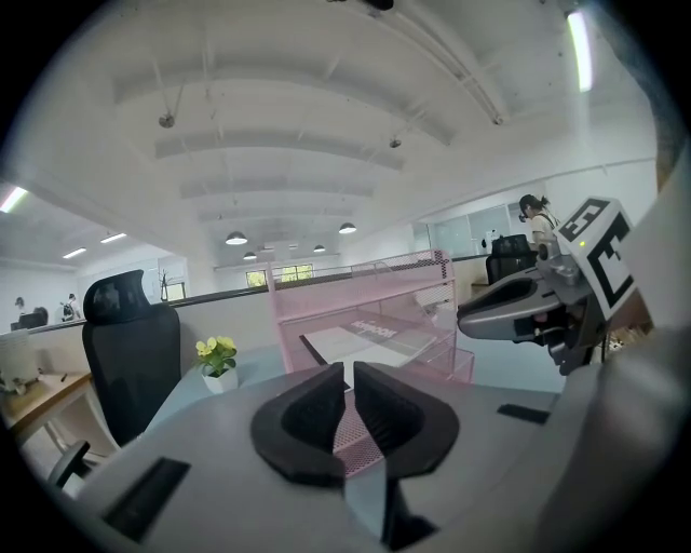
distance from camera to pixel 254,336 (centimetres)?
61 cm
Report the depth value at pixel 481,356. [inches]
14 in
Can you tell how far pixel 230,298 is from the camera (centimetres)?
57 cm
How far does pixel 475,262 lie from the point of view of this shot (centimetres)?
147 cm
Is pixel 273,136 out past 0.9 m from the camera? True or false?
true
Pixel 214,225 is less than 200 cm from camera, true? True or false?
false
